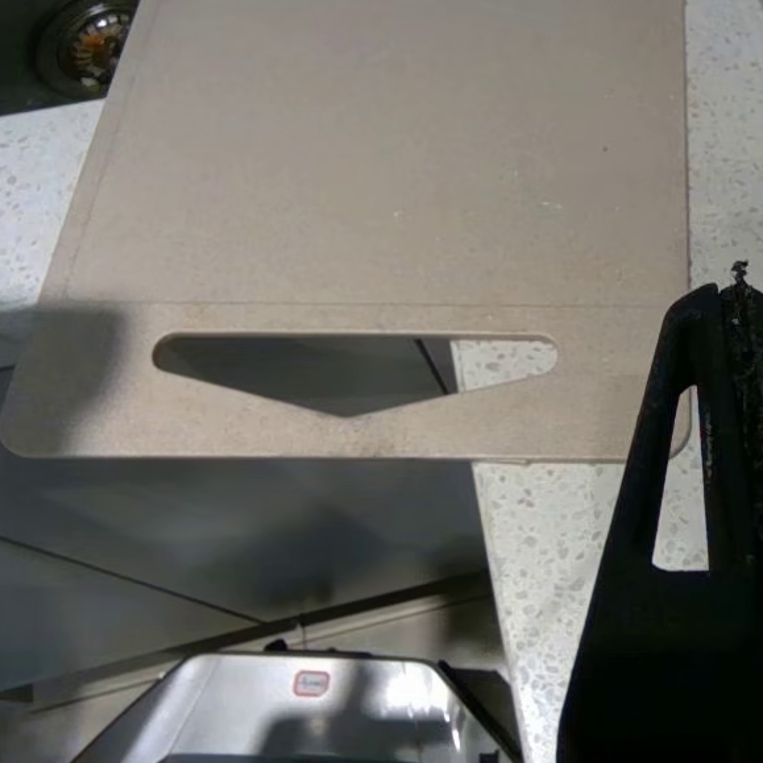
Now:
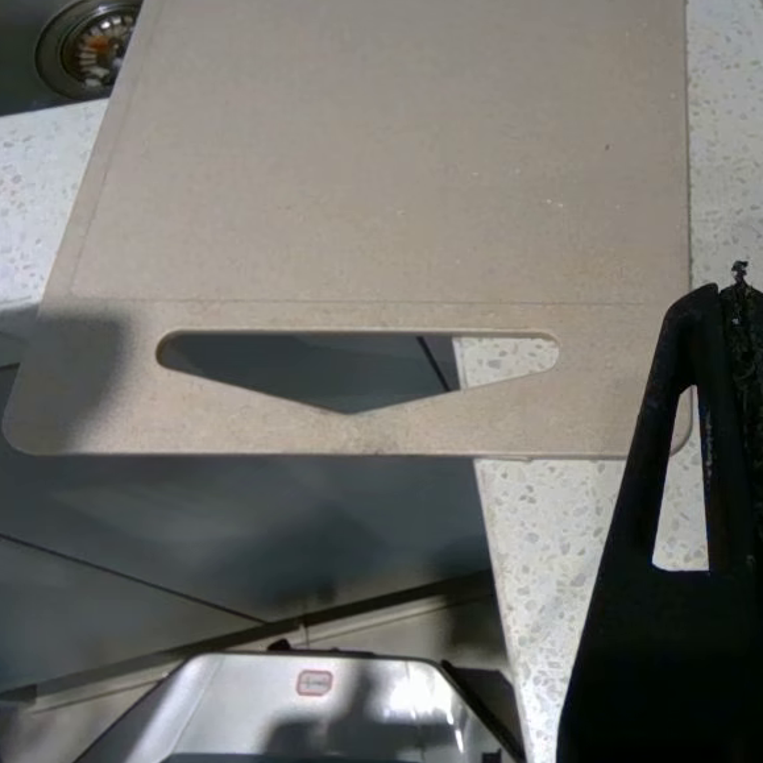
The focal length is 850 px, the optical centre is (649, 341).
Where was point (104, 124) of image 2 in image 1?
[100, 125]
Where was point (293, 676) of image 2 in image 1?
[290, 676]
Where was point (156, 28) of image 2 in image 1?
[152, 29]
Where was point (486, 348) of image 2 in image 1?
[484, 351]
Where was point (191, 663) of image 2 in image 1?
[188, 663]
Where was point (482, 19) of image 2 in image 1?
[480, 20]
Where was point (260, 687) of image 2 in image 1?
[256, 687]
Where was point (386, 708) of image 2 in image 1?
[383, 707]
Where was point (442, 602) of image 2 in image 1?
[439, 602]
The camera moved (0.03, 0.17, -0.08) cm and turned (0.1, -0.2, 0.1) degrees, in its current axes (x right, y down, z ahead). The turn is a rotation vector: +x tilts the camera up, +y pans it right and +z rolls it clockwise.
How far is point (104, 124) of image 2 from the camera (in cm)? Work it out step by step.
Match in image 1: (100, 125)
Lens distortion: small
Without the rotation = (100, 125) rotated by (-0.1, 0.2, -0.1) degrees = (104, 128)
Disparity in y = 128 - 124 = 4 px, too small to triangulate
Depth by eye: about 35.7 cm
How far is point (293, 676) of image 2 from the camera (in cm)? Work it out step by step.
Match in image 1: (290, 676)
Lens distortion: small
Without the rotation = (290, 676) rotated by (-0.1, 0.2, -0.1) degrees = (294, 678)
Disparity in y = 678 - 676 = 2 px, too small to triangulate
Depth by eye: about 84.2 cm
